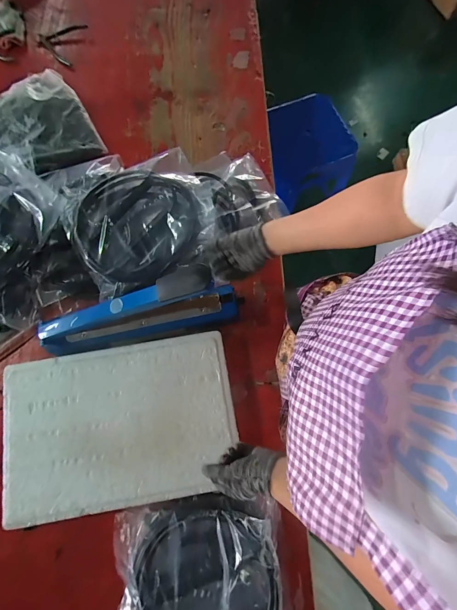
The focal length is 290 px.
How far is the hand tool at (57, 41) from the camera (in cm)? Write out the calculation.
Edges: (37, 44), (87, 26)
Physical size across the line of sight ≈ 15.5 cm
Apparent size = √((87 - 37)² + (44 - 26)²) = 53 px
Depth = focal length · physical size / apparent size = 290 · 15.5 / 53 = 84.8 cm
